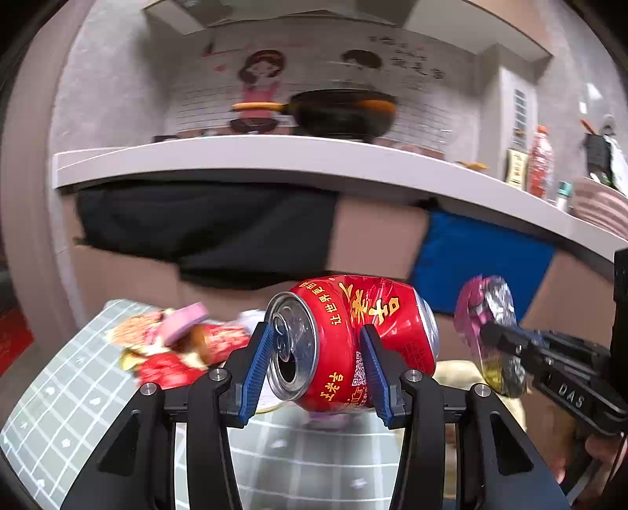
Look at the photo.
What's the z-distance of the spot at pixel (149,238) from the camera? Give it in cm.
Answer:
39.6cm
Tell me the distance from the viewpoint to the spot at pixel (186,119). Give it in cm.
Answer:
82.2cm
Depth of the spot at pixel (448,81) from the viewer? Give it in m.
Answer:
0.675m
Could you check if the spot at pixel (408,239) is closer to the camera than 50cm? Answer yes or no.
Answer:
Yes
